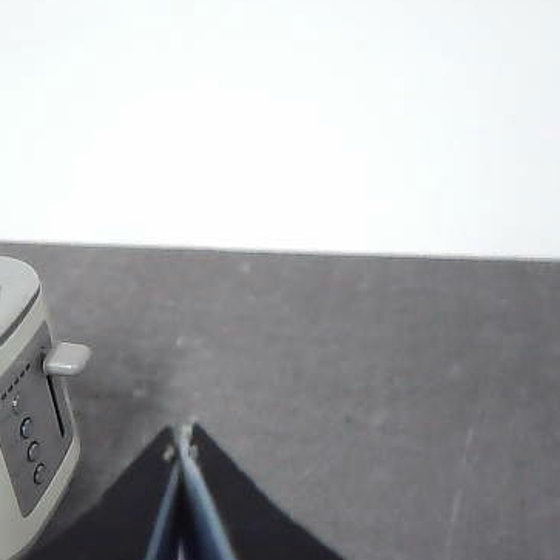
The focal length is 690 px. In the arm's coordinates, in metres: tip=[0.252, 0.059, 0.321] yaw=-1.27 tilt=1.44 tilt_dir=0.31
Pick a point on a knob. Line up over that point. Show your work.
Knob: pixel (65, 355)
Going straight down, the gripper lands: below the image
Error right in the image ≈ -0.085 m
Error up in the image ≈ 0.296 m
Image right, in the arm's axes = (cos(yaw), sin(yaw)) = (cos(-1.27), sin(-1.27)) = (0.296, -0.955)
Image up, in the arm's axes = (-sin(yaw), cos(yaw)) = (0.955, 0.296)
Move = error right × image right + error up × image up = -0.085 × (0.296, -0.955) + 0.296 × (0.955, 0.296) = (0.258, 0.169) m
Goal = tip + move = (0.252, 0.059) + (0.258, 0.169) = (0.510, 0.228) m
Distance to move = √(0.258² + 0.169²) = 0.308 m
Lined up already (within 0.02 m)? 0.308 ≥ 0.02, so no
